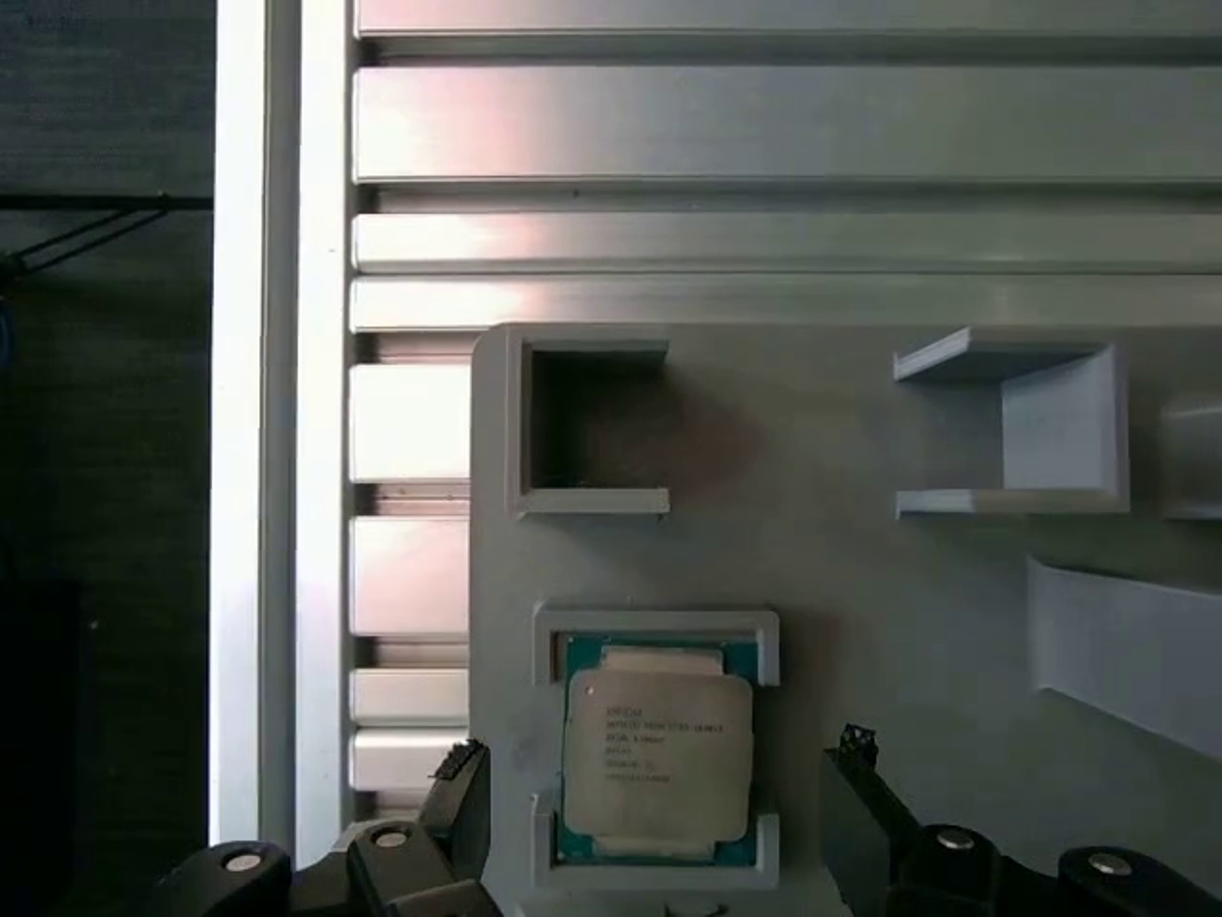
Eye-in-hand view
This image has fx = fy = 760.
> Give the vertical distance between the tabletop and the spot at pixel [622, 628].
2.0 cm
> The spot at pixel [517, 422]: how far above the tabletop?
4.7 cm
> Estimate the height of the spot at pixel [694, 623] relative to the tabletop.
1.9 cm
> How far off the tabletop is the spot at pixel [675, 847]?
2.0 cm
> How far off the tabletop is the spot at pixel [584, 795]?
2.3 cm
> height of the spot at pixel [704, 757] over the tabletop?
2.4 cm
